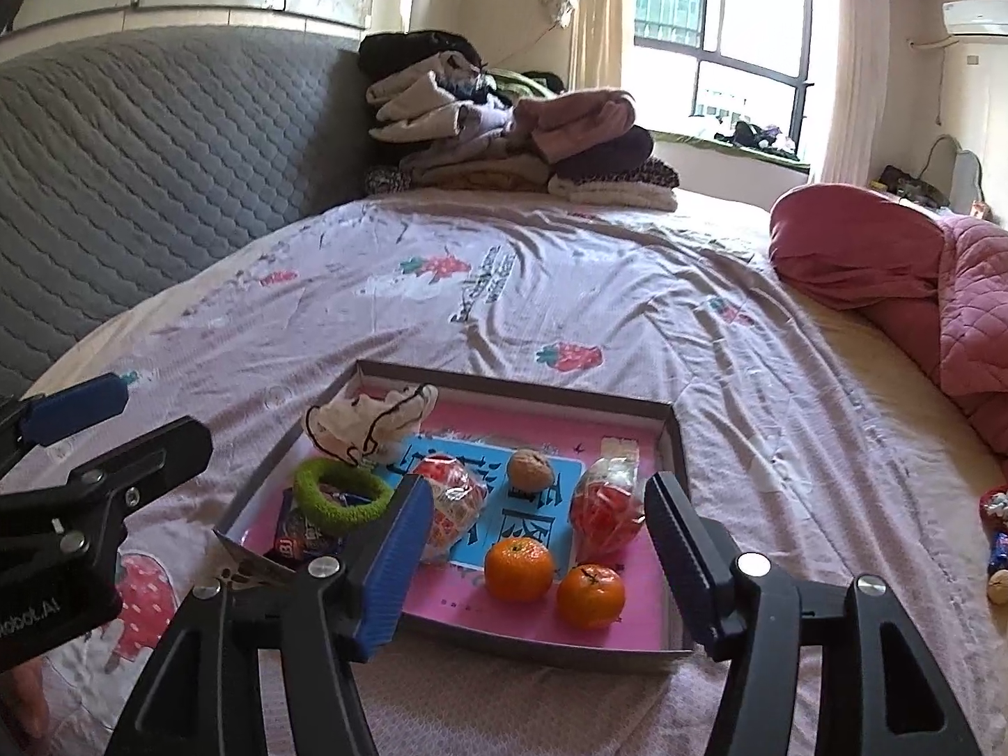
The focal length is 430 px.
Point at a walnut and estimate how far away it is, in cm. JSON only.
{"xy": [533, 470], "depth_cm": 29.5}
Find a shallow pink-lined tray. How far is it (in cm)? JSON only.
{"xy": [676, 440], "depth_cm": 33.3}
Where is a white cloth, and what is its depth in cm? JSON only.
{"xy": [368, 419], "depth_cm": 26.7}
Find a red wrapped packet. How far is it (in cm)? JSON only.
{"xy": [608, 506], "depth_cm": 24.3}
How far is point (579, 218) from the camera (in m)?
0.88
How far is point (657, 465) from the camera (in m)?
0.34
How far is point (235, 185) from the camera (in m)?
0.72
